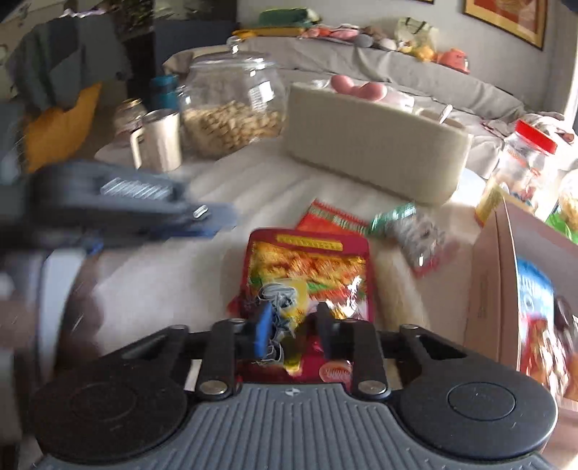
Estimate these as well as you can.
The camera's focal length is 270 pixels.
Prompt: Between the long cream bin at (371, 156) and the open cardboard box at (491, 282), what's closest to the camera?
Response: the open cardboard box

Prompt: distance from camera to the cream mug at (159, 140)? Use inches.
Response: approximately 19.7 in

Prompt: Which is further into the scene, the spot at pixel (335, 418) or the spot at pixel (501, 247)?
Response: the spot at pixel (501, 247)

